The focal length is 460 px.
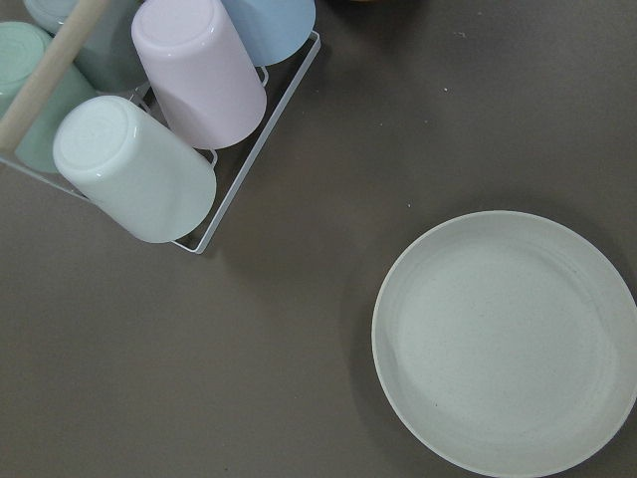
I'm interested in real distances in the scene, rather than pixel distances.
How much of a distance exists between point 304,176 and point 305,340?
0.468ft

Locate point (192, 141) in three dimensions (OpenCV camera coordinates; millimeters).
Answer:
(-89, -71, 328)

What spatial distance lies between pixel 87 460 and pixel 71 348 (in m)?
0.096

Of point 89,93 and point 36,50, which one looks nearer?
point 36,50

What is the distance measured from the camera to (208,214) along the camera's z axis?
0.413 metres

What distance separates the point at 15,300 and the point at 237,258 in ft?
0.689

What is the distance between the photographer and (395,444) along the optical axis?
14.51 inches

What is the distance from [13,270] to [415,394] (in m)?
0.376

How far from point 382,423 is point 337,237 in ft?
0.513

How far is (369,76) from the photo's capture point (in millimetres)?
421

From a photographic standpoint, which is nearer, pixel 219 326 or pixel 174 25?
pixel 174 25

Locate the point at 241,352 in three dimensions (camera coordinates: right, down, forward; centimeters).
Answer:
(-6.6, 9.4, 39.3)

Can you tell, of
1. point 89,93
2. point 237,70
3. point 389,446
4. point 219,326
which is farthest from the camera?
point 219,326

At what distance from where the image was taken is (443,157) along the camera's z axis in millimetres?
402

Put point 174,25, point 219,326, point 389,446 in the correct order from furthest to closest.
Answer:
1. point 219,326
2. point 389,446
3. point 174,25

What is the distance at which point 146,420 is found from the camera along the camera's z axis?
392mm

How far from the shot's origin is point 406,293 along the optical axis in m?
0.380

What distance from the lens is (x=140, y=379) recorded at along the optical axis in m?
0.398

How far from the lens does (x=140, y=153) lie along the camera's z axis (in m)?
0.262

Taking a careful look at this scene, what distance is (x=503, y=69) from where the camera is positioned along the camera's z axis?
1.342ft

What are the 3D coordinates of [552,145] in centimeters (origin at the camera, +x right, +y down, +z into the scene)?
(19.9, -8.2, 39.4)

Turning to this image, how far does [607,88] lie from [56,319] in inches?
20.66

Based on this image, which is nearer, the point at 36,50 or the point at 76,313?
the point at 36,50
